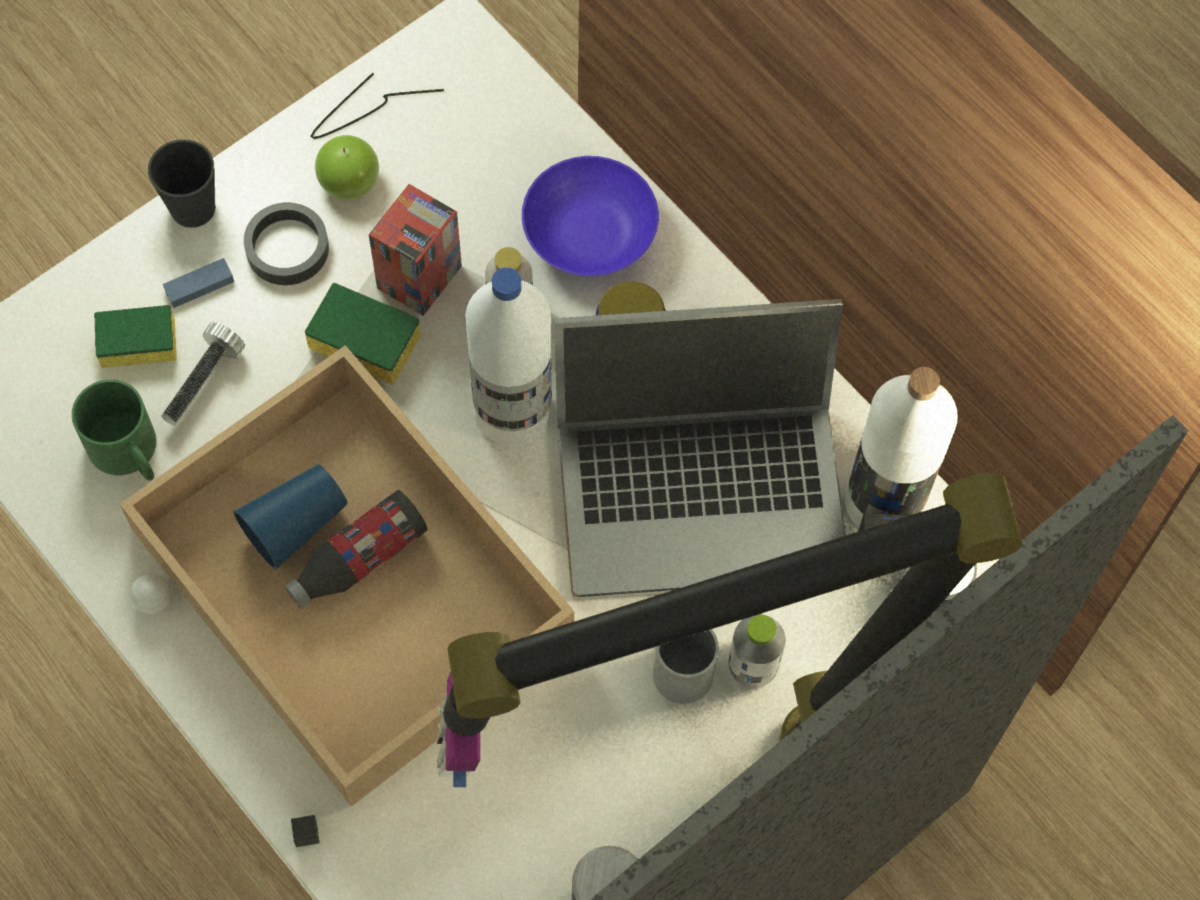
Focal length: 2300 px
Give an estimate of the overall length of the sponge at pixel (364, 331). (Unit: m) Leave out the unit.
0.12

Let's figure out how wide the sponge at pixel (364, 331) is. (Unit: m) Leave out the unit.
0.07

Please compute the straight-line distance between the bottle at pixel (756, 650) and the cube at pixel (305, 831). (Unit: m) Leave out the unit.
0.50

